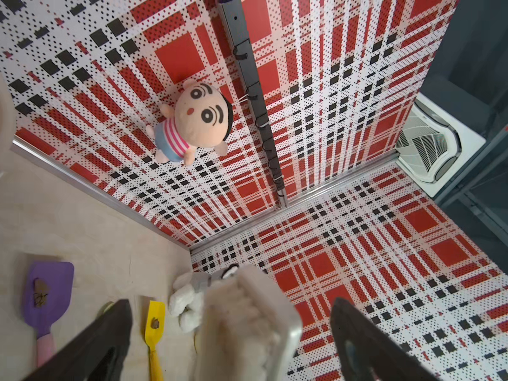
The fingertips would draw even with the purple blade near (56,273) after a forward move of 19.3 cm.
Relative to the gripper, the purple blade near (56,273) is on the left.
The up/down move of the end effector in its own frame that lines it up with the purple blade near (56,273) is 18.8 cm down.
